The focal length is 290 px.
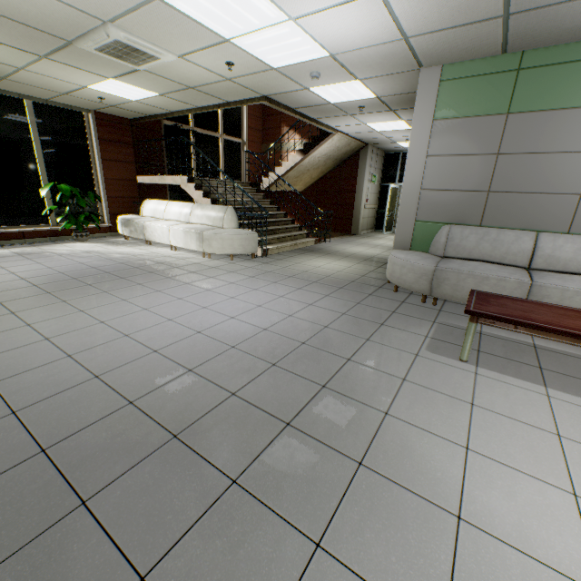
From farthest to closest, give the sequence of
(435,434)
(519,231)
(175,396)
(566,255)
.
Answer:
(519,231) > (566,255) > (175,396) > (435,434)

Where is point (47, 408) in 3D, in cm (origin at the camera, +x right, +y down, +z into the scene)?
(-164, 79, 196)

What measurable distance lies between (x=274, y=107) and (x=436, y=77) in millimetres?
3345

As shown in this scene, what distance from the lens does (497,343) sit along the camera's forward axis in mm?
3168

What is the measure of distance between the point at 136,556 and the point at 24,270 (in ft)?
18.2

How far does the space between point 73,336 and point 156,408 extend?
61.7 inches

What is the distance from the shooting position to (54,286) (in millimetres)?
4262

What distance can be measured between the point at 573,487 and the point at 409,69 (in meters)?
5.19

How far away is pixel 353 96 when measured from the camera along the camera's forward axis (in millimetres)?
5652

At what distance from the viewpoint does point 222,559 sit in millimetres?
1201

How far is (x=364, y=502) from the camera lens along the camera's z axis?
1.45 m

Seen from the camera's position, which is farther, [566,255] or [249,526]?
[566,255]

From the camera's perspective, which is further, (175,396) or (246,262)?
(246,262)

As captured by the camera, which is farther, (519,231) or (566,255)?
(519,231)

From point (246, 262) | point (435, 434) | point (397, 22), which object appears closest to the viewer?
point (435, 434)

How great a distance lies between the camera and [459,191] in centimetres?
442

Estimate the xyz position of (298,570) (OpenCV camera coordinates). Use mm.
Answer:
(31, 1135, 1178)

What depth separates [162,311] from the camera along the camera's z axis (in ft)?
11.7

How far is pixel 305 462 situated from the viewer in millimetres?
1653

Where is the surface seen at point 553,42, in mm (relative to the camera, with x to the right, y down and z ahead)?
(3117, -2945, 3445)

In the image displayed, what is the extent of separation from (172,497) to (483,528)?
58.5 inches

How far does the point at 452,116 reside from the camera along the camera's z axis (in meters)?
4.26

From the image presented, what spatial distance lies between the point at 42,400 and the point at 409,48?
5.40 m
